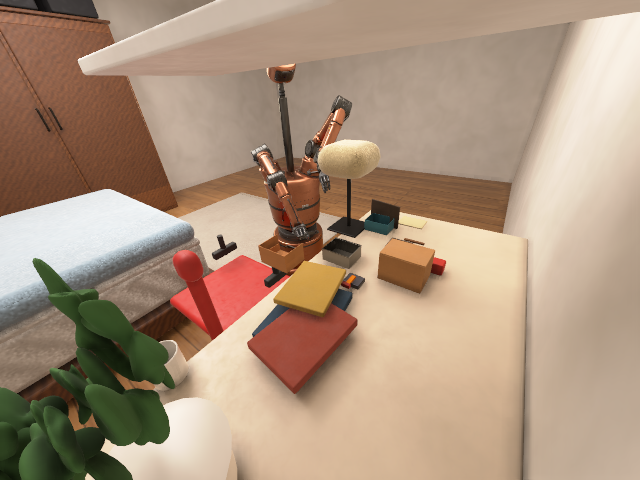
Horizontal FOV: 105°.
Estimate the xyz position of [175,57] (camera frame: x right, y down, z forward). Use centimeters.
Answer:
(-31.5, -39.8, 53.2)

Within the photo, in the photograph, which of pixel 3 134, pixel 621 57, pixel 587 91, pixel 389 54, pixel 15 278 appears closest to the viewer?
pixel 621 57

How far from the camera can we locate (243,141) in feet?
17.818

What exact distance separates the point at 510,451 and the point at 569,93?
5.945 ft

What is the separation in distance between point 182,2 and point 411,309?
18.451ft

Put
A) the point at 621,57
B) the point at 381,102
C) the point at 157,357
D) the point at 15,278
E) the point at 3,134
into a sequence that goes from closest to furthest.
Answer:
the point at 157,357, the point at 621,57, the point at 15,278, the point at 3,134, the point at 381,102

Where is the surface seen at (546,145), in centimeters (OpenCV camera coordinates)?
(146.3, -61.1, 157.8)

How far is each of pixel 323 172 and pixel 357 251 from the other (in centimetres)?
41.7

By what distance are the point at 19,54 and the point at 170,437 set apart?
151.04 inches

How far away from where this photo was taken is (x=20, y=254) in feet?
4.726

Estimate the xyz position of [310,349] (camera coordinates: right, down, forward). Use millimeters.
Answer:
(-26, 299, 666)

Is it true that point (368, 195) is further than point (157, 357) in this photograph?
Yes

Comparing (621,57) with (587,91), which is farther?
(587,91)

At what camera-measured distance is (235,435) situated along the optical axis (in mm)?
558

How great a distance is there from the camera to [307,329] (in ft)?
2.372

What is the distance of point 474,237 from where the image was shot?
3.958ft

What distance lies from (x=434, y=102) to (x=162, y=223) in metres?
4.409

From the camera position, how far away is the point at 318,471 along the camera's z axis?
1.629 ft

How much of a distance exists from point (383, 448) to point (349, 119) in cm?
543.5

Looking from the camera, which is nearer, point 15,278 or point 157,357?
point 157,357

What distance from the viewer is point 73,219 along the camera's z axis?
6.059 feet

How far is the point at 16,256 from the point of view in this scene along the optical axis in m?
1.423

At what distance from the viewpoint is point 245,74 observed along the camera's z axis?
16.582 ft
